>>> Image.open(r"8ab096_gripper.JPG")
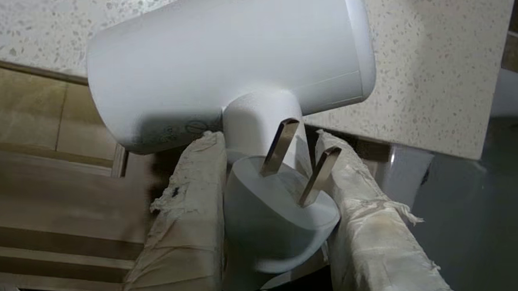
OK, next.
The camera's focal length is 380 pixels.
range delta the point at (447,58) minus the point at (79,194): -397 mm
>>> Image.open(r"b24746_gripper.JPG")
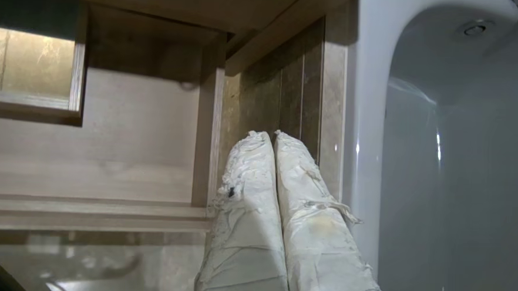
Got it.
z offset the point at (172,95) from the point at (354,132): 185 mm
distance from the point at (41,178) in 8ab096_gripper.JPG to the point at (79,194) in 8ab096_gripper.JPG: 79 mm
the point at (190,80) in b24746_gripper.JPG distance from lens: 822 mm
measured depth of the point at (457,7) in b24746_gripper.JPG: 748 mm
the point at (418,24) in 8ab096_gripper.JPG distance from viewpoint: 350 mm
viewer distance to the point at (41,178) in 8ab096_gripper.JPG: 735 mm
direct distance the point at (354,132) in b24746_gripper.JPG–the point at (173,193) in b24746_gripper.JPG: 395 mm
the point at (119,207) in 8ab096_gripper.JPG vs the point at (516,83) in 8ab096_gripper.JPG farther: the point at (119,207) in 8ab096_gripper.JPG
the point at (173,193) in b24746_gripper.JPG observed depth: 789 mm
